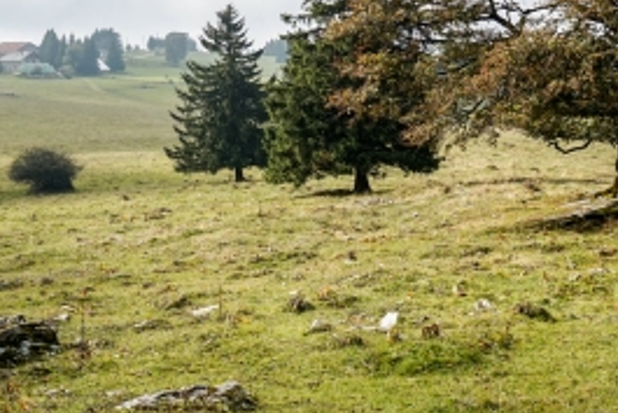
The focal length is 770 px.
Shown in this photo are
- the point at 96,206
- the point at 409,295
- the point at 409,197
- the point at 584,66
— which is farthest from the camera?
the point at 96,206

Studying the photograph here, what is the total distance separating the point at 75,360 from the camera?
43.9 ft

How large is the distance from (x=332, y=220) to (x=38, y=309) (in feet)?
44.7

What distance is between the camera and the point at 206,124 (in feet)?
170

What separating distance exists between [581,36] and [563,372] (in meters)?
12.7

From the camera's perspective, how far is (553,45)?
71.2 feet

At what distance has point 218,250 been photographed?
83.1 feet

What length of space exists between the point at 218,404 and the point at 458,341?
4.58 metres

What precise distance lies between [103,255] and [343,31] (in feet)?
37.6

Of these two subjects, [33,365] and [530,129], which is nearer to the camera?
[33,365]

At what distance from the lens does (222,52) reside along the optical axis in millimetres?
52842

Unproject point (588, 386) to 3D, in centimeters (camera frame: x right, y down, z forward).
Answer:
(374, 242, 1144)

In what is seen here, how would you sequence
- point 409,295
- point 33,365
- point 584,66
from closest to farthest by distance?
point 33,365 < point 409,295 < point 584,66

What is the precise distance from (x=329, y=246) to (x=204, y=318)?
8.74 meters

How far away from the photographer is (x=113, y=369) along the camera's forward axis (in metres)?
12.9

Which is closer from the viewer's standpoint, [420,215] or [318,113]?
[420,215]

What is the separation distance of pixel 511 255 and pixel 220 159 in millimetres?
32890

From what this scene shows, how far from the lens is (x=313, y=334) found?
47.4 ft

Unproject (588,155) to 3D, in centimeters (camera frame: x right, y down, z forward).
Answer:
(1896, -369, 5654)

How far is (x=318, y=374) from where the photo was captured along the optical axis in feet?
40.7

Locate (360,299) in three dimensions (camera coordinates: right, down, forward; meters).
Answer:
(1.05, 2.01, 17.34)

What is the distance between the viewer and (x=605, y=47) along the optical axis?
851 inches

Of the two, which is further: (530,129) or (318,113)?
(318,113)
